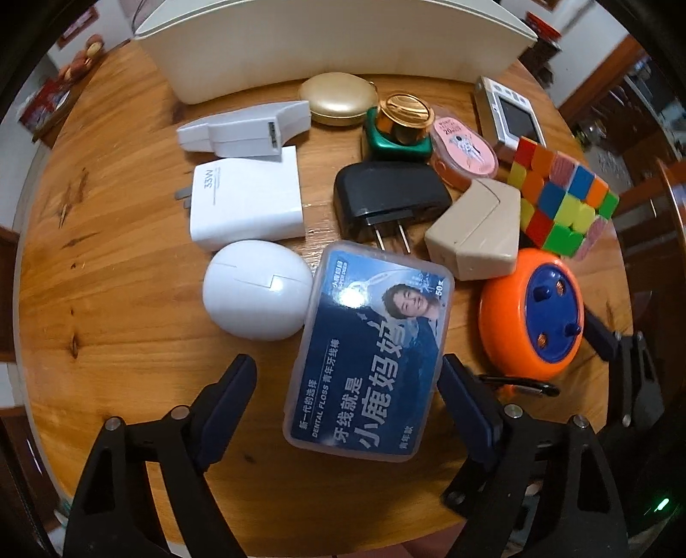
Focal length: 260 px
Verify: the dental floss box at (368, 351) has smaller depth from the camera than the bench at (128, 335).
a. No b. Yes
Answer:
b
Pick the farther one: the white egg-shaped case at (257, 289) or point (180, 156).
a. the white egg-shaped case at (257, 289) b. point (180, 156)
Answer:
b
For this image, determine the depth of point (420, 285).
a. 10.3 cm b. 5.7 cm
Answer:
a
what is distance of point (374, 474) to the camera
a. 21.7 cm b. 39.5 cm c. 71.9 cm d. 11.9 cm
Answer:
d
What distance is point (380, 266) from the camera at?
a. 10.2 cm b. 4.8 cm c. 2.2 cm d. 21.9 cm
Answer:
a
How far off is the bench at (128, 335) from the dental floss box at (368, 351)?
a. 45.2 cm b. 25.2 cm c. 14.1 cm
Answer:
c
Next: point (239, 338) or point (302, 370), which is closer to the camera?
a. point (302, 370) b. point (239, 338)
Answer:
a
